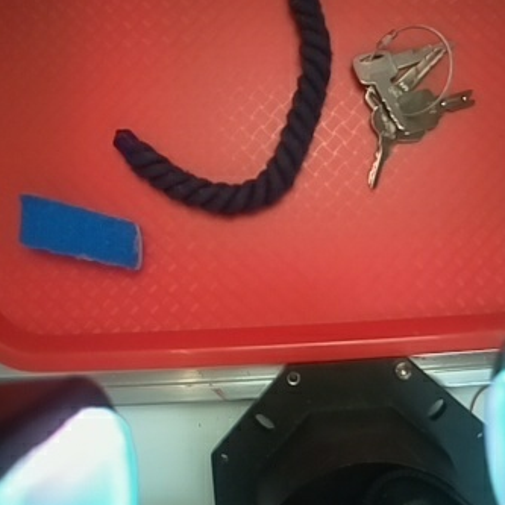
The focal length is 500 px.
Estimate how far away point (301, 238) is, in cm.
29.6
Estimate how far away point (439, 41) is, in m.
0.304
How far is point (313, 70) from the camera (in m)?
0.295
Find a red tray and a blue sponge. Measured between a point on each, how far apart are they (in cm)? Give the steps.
Red tray: pixel (128, 41), depth ≈ 30.2 cm
Blue sponge: pixel (81, 234), depth ≈ 28.0 cm
Gap across the image ≈ 11.9 cm
Depth gap = 30.2 − 28.0 = 2.2 cm
Total distance = √(gap across the image² + depth gap²) = √(11.9² + 2.2²) = 12.1 cm
